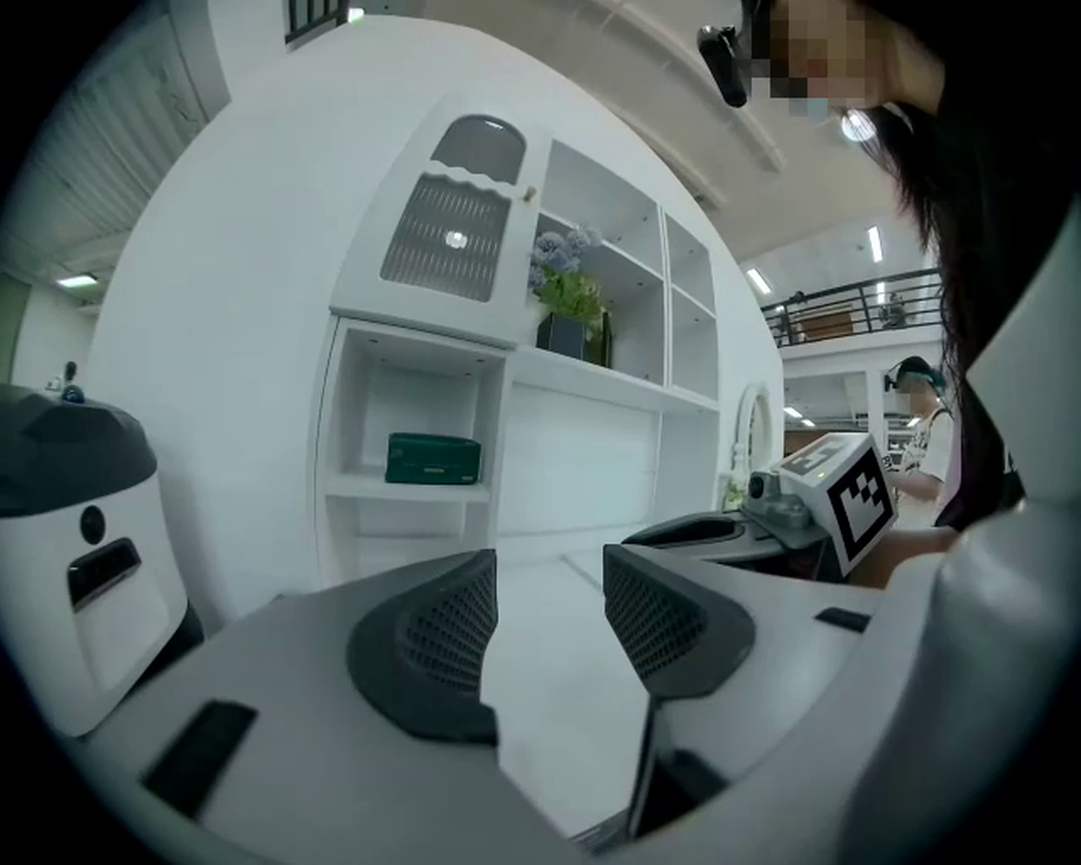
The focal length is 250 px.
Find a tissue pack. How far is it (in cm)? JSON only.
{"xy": [434, 460], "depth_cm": 41.2}
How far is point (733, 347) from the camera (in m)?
1.318
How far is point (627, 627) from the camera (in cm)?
7.2
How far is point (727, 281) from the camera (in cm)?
134.2
